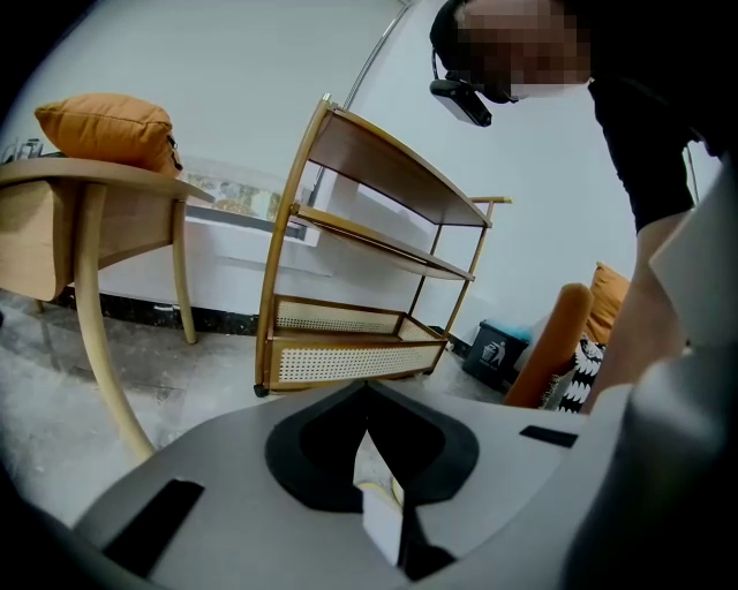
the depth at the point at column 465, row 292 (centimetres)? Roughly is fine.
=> 65cm
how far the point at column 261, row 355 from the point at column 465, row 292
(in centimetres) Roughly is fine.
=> 72cm
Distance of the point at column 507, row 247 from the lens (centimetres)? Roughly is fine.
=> 90cm
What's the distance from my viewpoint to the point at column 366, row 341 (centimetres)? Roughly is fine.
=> 47cm
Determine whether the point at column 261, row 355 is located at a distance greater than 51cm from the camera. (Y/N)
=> N
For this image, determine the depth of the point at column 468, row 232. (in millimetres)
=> 1006mm
